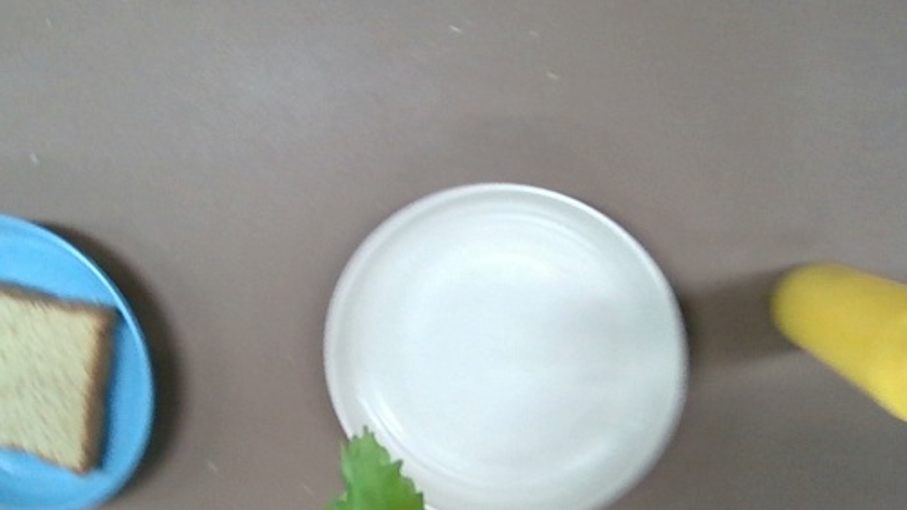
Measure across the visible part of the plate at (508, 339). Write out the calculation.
True span ≈ 20.8 cm
Opposite edges: (377, 230), (641, 476)
Span in pixels = √((641 − 377)² + (476 − 230)²) = 361 px
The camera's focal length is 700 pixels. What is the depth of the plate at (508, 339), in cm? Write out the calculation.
Distance = focal length × true span / span in pixels = 700 × 20.8 / 361 = 40.3 cm
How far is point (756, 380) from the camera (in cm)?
40.2
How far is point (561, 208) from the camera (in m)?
0.377
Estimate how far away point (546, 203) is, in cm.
37.8
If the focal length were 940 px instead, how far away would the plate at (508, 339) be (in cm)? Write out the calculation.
Distance = focal length × true span / span in pixels = 940 × 20.8 / 361 = 54.2 cm
